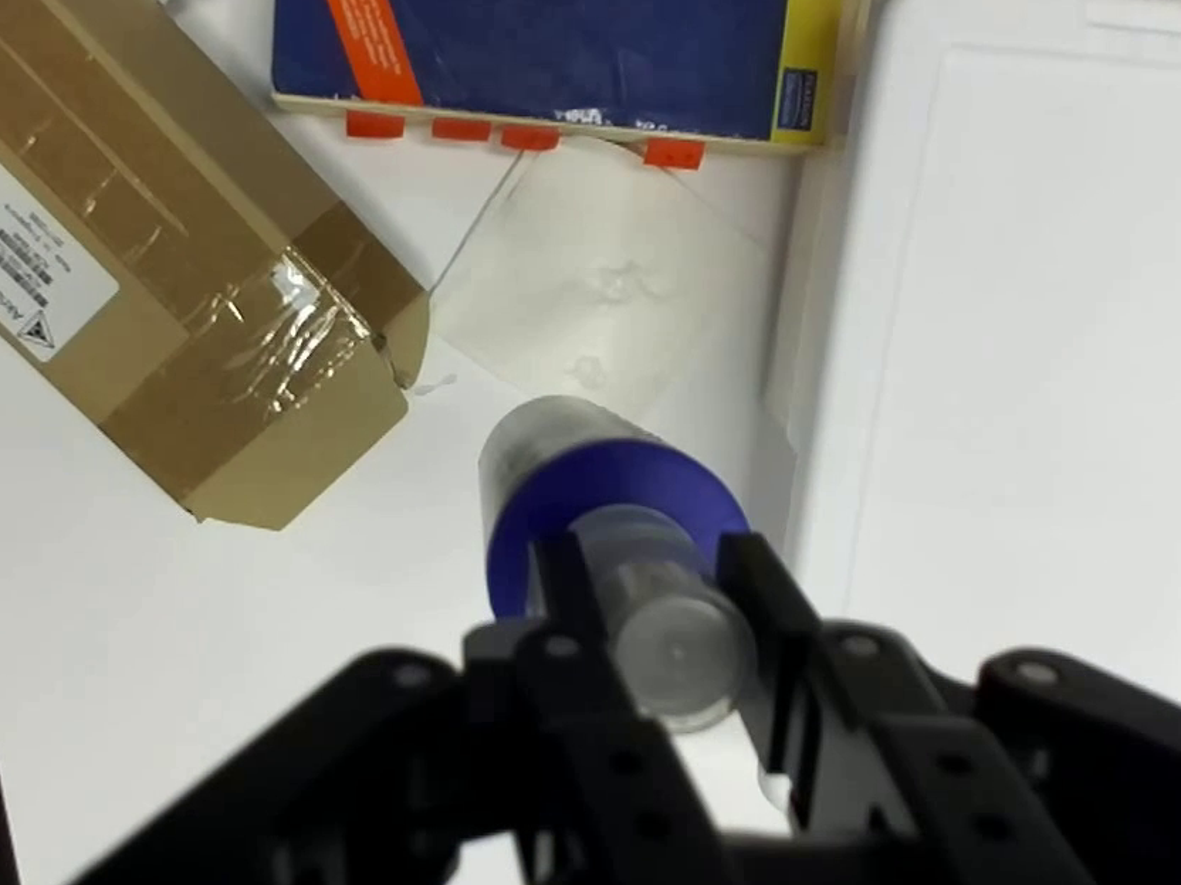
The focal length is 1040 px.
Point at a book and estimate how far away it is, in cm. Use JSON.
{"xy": [557, 47], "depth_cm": 44.0}
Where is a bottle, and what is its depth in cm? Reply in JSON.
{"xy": [598, 475], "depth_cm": 18.8}
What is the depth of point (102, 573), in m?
0.524
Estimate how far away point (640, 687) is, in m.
0.145
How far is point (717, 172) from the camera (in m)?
0.499
